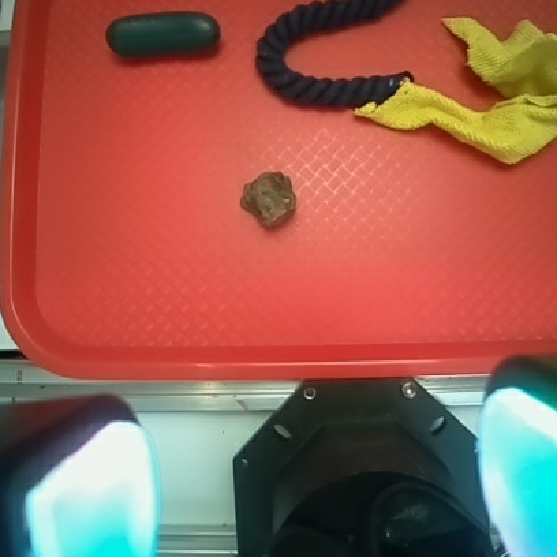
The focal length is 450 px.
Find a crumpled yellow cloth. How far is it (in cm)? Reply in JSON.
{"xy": [508, 133], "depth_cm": 27.3}
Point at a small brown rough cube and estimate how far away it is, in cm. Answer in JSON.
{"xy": [269, 197], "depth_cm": 26.0}
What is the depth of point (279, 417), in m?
0.263
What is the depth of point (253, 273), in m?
0.285
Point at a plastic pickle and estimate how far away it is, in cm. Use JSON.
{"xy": [163, 33], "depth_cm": 27.7}
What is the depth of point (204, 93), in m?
0.293
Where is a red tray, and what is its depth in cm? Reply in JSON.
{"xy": [318, 325], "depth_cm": 28.3}
